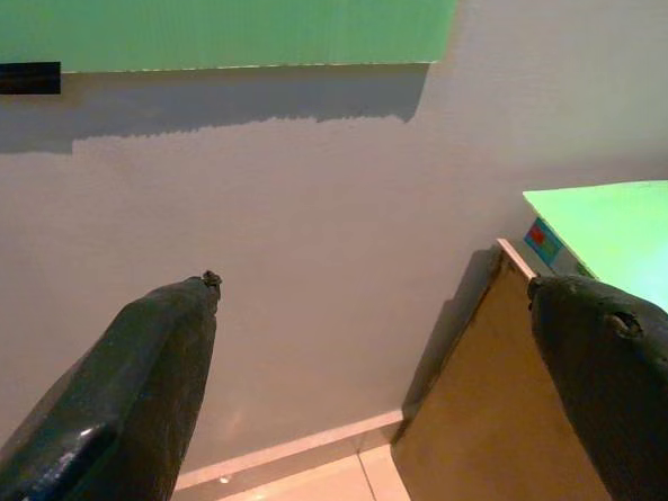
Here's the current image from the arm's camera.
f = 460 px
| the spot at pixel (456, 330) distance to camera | 66.5 centimeters. |
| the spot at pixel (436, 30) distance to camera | 29.3 centimeters. |
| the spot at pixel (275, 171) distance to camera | 34.7 centimeters. |
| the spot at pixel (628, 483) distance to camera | 7.0 centimeters. |
